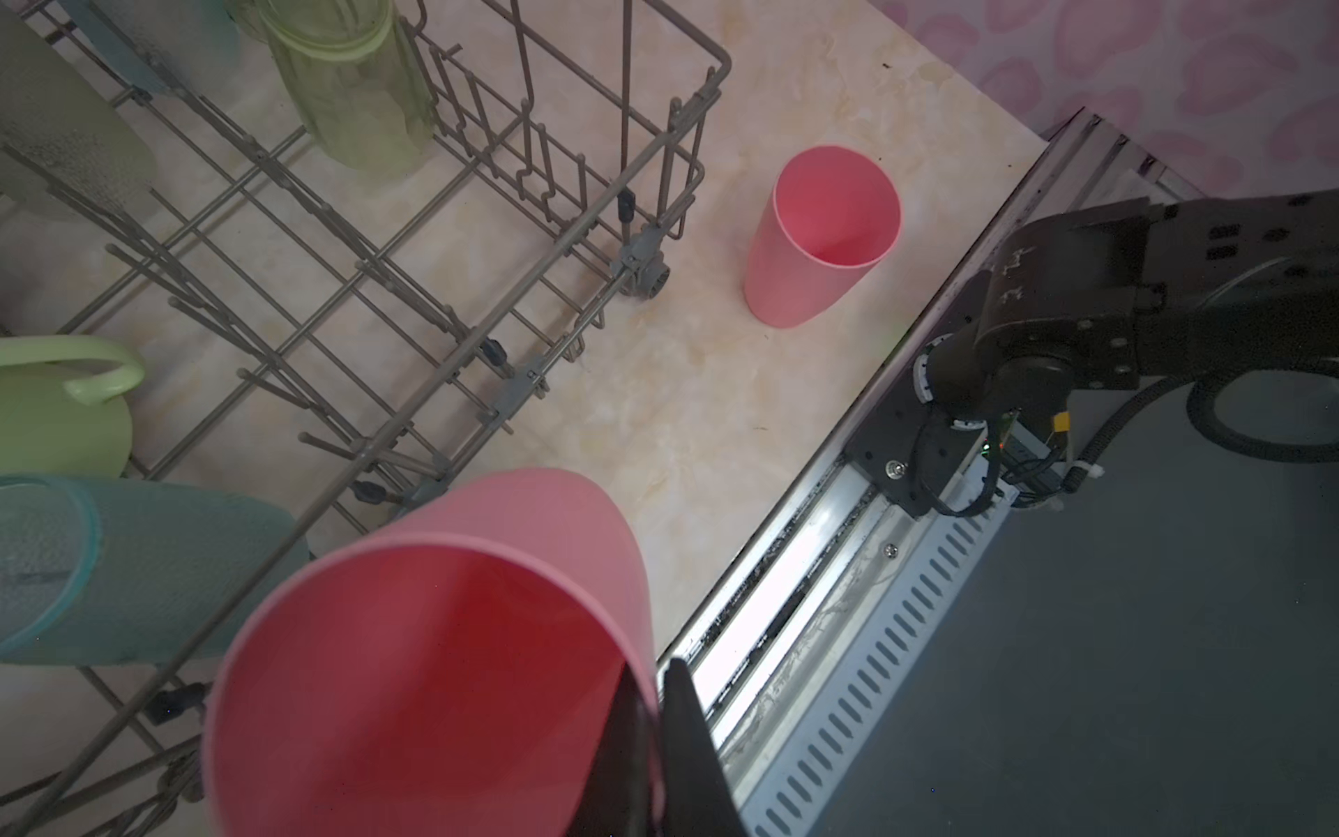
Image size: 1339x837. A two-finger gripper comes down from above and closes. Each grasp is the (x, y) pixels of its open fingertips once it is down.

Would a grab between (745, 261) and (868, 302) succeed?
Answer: Yes

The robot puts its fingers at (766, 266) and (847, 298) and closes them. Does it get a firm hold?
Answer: No

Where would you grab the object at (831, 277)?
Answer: [[760, 197], [878, 276]]

